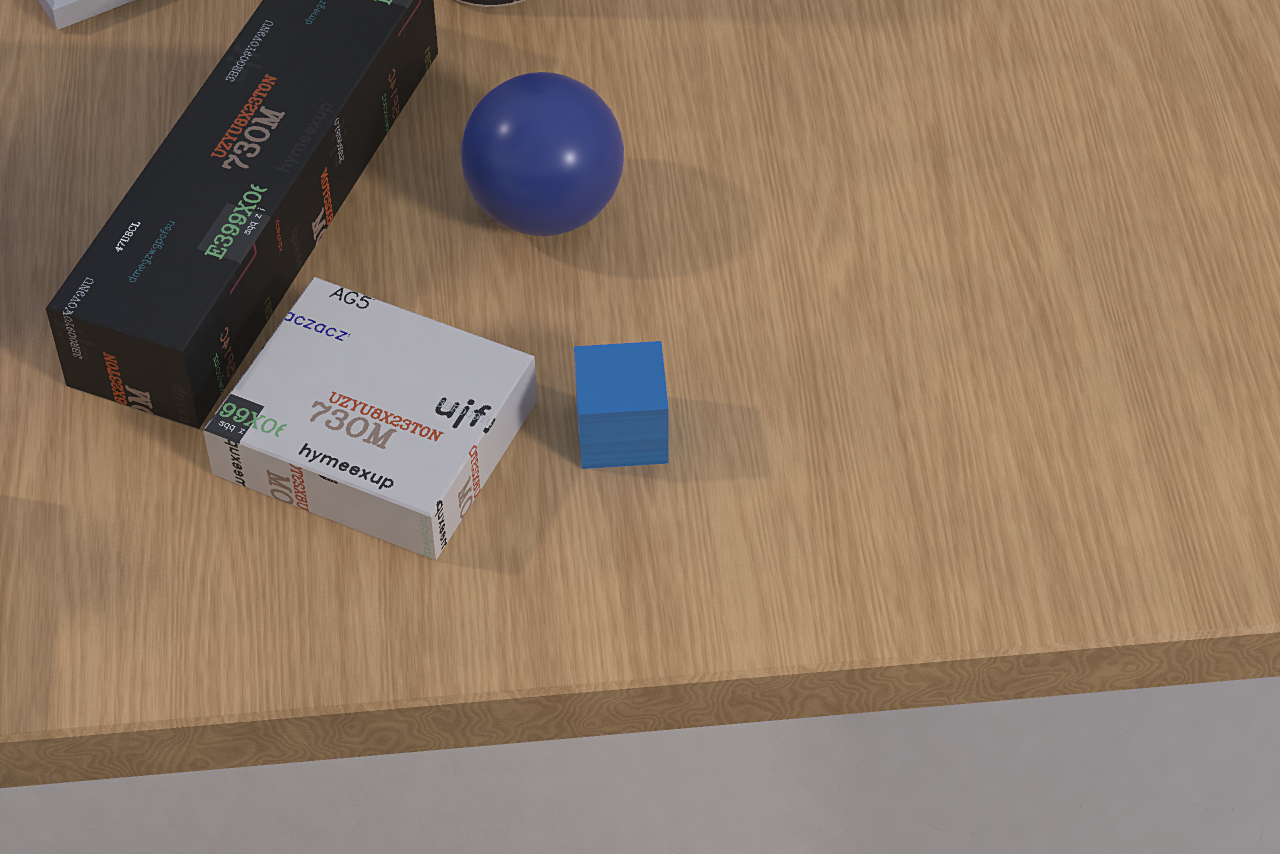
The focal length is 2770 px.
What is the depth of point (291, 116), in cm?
95.7
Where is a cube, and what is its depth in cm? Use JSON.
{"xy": [622, 404], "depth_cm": 89.4}
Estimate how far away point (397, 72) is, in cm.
100.1
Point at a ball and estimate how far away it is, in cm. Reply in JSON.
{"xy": [542, 154], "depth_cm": 93.5}
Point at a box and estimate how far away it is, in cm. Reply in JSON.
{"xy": [372, 417], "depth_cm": 89.6}
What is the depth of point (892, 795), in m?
1.931
